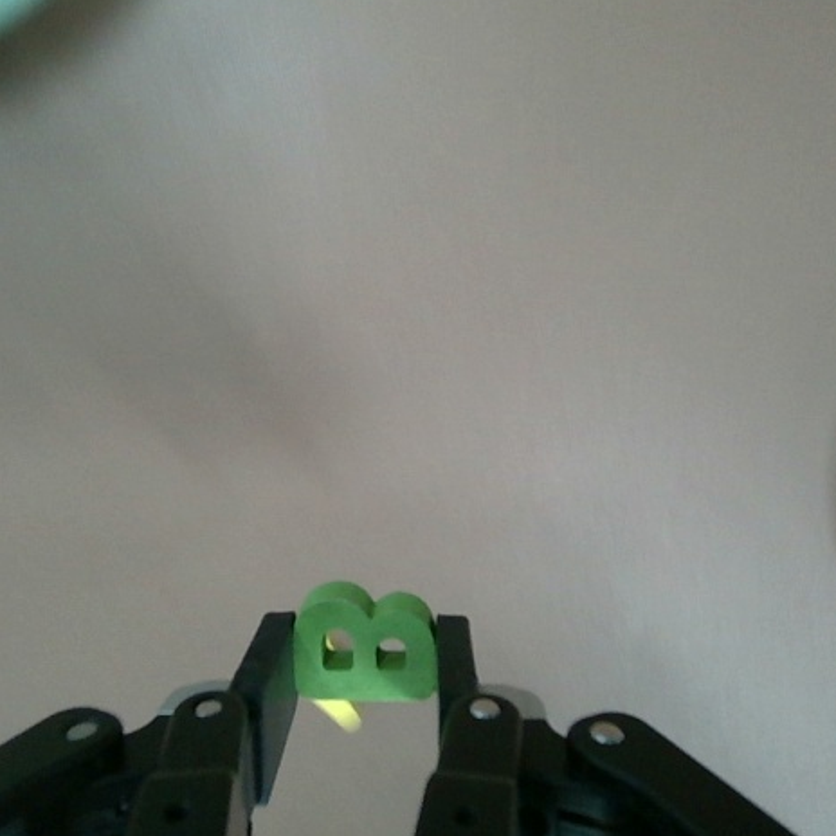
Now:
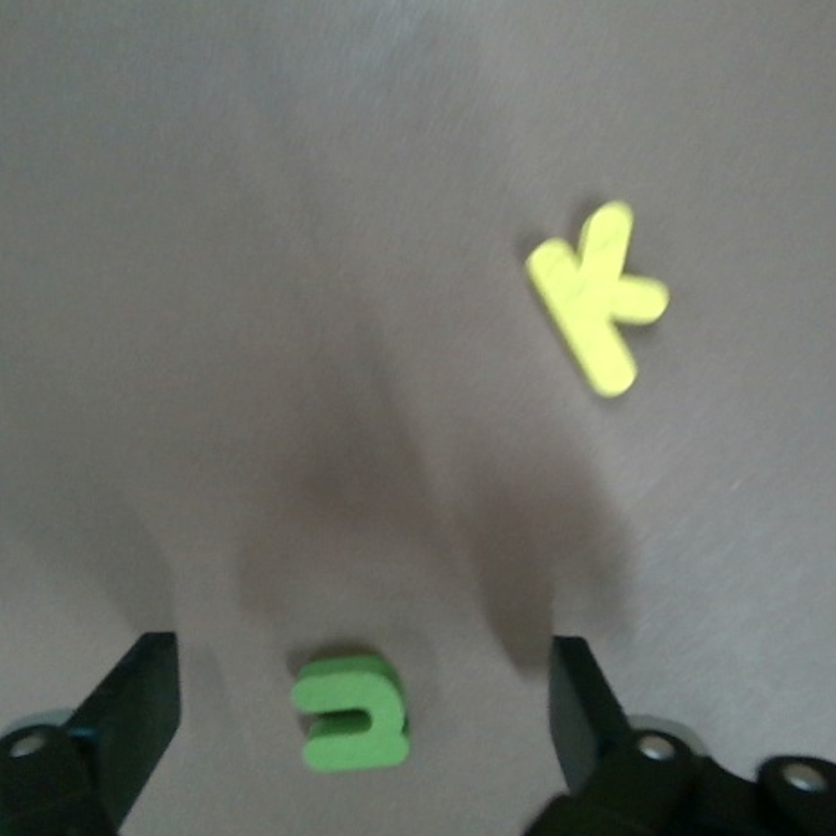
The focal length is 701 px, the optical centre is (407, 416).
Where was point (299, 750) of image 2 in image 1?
out of view
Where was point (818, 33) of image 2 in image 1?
[396, 523]
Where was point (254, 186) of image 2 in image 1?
[129, 667]
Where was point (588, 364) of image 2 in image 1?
[328, 716]
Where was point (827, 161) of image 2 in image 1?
[422, 580]
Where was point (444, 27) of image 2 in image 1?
[204, 567]
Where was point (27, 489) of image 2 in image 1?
out of view
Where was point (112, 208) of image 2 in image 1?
[54, 696]
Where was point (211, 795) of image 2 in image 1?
out of view
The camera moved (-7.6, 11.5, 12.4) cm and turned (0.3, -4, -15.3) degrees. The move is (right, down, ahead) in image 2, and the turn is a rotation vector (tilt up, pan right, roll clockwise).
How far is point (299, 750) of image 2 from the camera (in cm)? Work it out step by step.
In image 1: out of view, so can't triangulate
Depth ≈ 16.2 cm
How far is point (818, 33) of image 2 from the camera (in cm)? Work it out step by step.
In image 1: (396, 523)
Lens distortion: small
With the camera's turn undone = (396, 523) rotated by (-0.3, 4, 15.3) degrees = (416, 527)
Disparity in y = 527 - 33 = 494 px
Pixels from centre = 527 - 416 = 111 px
Depth = (focal length · move down - pixels from centre · move ahead) / disparity = (701 · 11.5 - 111 · 12.4) / 494 = (8061.5 - 1376.4) / 494 = 6685.1 / 494 = 13.5 cm
